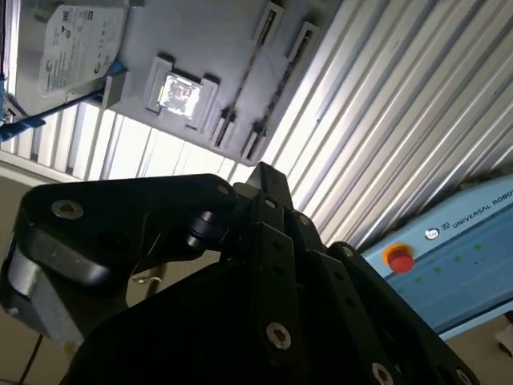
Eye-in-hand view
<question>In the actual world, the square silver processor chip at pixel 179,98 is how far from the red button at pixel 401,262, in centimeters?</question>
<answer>approx. 31.7 centimeters</answer>
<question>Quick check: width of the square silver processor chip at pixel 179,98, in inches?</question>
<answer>approx. 1.4 inches</answer>
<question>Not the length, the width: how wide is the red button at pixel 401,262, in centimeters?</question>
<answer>approx. 2.8 centimeters</answer>
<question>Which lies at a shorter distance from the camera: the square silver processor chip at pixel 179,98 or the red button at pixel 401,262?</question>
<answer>the square silver processor chip</answer>
